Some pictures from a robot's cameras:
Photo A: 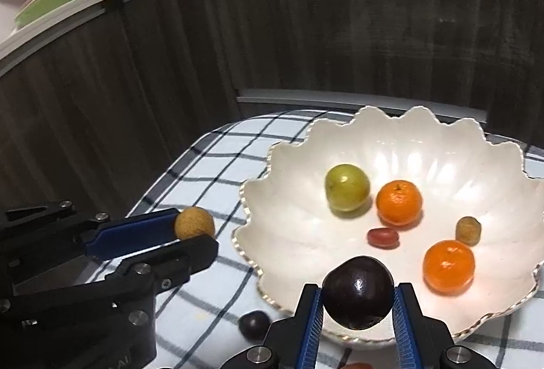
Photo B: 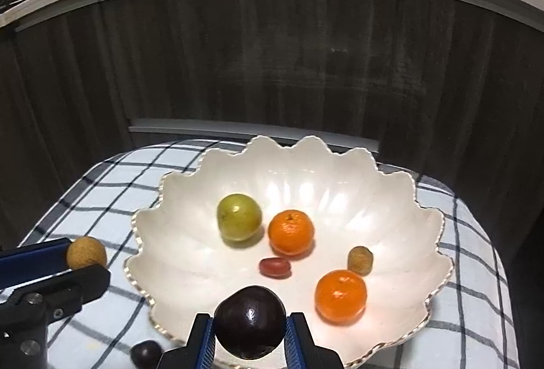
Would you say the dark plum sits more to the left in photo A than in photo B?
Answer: no
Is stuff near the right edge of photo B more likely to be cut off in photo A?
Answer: yes
